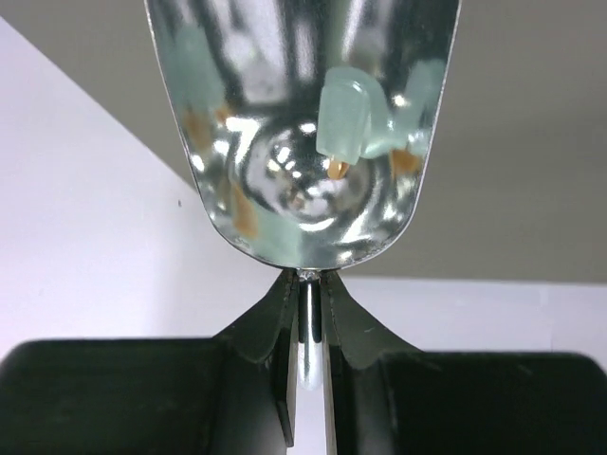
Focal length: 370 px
Input: If I'm looking through this camera, how far away is the surface at <561, 230>, in millimetres? No need to be exact.
Output: About 404 millimetres.
Input: what depth is the surface at <381, 292> at
Answer in millimetres. No need to be exact.
Output: About 719 millimetres.
Input: What's the depth of the surface at <386, 302> in this frame, in millimetres? No need to be exact.
Output: About 698 millimetres.
Input: camera to the surface at <45, 236> distance pls
Answer in millimetres. No need to be exact.
Output: About 481 millimetres.
Input: Distance from camera to the surface at <27, 206>: does it exceed 250 millimetres? (yes/no)
Output: Yes.
Input: How far does the camera sit from the surface at <97, 232>, in millimetres? No need to be exact.
Output: About 528 millimetres.
